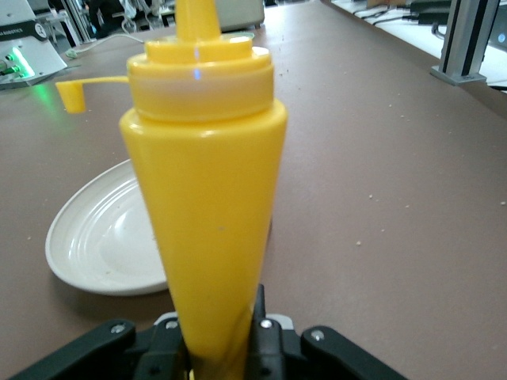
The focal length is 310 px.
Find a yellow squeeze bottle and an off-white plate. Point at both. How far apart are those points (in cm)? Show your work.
Yellow squeeze bottle: at (203, 130), depth ≈ 6.3 cm
Off-white plate: at (101, 245), depth ≈ 25.8 cm
Offset across the image ≈ 13.4 cm
Depth offset = 25.8 - 6.3 = 19.5 cm
Distance = √(offset across the image² + depth offset²) = √(13.4² + 19.5²) = 23.7 cm
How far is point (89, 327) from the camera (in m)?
0.21
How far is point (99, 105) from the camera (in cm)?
61.4
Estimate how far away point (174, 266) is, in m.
0.08
